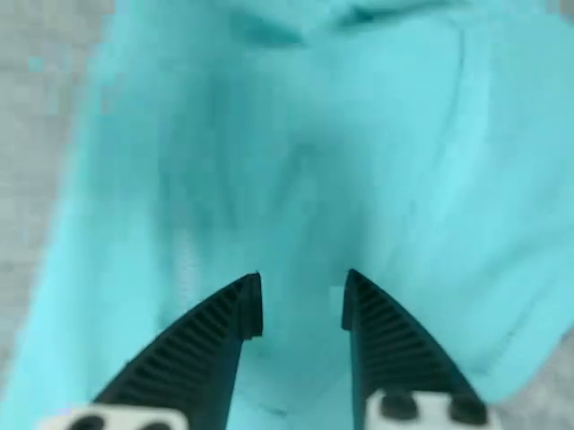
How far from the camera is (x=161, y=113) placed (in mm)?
153

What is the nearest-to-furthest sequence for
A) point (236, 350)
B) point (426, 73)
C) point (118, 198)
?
point (236, 350) → point (426, 73) → point (118, 198)

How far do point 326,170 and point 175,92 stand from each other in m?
0.063

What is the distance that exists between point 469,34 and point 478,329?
4.06 inches

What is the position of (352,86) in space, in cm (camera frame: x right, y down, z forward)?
(2.4, -4.6, 14.3)

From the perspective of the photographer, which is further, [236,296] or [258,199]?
[258,199]

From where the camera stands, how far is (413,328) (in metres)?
0.100

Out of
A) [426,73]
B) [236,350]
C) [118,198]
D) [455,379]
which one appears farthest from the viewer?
[118,198]

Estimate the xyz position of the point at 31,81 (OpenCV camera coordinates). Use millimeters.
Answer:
(-99, -53, 158)

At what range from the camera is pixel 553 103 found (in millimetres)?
135

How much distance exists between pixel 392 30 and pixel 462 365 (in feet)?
0.403

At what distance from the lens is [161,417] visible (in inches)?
2.82

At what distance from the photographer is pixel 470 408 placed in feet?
0.241

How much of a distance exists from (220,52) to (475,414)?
0.134 m

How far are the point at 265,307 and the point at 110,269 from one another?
0.064 meters

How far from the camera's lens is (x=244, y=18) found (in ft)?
0.474

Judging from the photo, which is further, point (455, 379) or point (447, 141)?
point (447, 141)

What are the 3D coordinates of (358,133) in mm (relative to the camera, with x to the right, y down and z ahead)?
(26, -30, 144)

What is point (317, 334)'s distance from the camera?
15.6cm

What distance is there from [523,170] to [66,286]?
0.586ft

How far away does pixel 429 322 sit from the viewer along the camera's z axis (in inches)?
5.91

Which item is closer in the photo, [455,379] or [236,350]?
[455,379]

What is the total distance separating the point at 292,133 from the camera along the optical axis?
0.147 m
